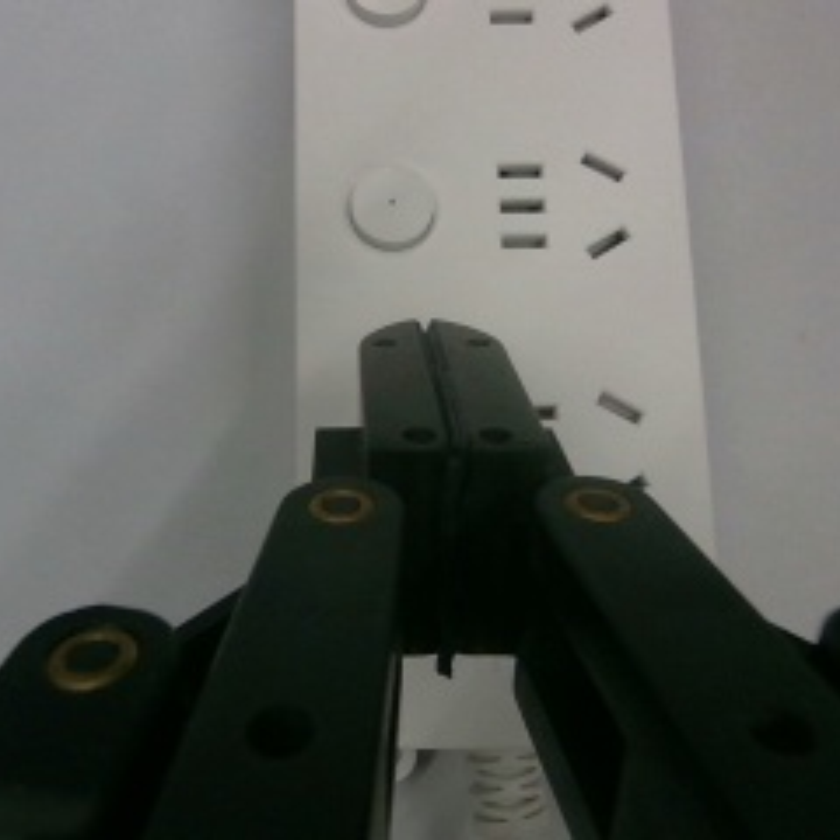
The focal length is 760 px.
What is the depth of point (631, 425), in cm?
12.6
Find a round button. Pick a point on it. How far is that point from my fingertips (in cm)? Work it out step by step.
Where the fingertips would meet: at (439, 433), depth: about 11.2 cm
Round button: at (393, 201), depth: about 13.1 cm
Ahead = object depth - fingertip depth = 13.1 - 11.2 = 1.9 cm
Right of the fingertips: about -0.6 cm
Down from the fingertips: about -4.0 cm
Distance = sqrt(ahead^2 + right^2 + down^2) = sqrt(1.9^2 + (-0.6)^2 + (-4.0)^2) = 4.5 cm
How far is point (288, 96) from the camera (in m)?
0.168
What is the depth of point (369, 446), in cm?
8.3
